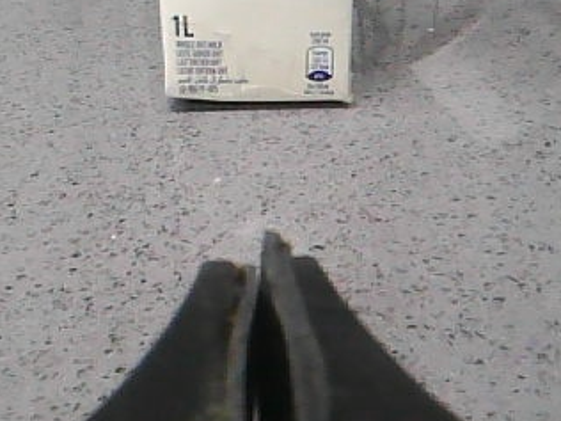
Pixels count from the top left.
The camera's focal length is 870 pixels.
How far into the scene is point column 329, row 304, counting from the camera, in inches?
About 4.1 in from the camera.

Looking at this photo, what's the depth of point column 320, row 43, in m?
It's roughly 0.326 m from the lens.

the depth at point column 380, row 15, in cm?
43.1 cm from the camera.

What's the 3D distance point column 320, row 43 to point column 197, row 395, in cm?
25.7 cm or so.

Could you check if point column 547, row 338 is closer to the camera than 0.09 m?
Nope

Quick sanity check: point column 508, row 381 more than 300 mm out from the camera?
Nope

